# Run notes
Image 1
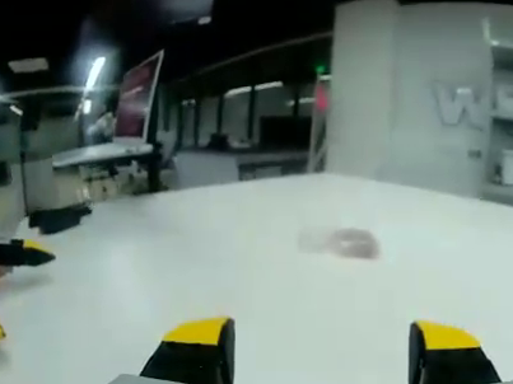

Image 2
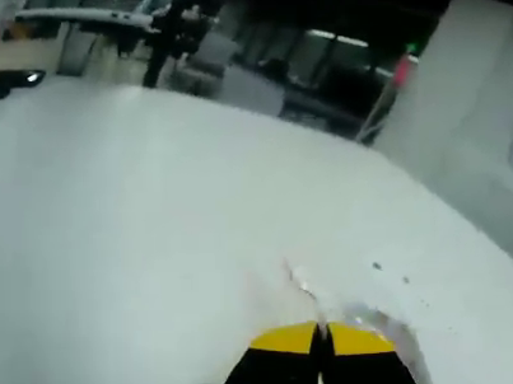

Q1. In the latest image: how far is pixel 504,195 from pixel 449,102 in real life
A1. Approximately 3.2 ft.

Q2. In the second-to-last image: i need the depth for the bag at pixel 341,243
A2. I'd say 1.4 ft.

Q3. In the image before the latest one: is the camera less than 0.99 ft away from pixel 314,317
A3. Yes

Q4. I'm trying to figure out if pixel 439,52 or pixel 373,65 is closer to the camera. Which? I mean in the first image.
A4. Pixel 439,52, by the look of it.

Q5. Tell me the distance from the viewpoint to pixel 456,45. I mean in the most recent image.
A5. 5.8 ft from the camera.

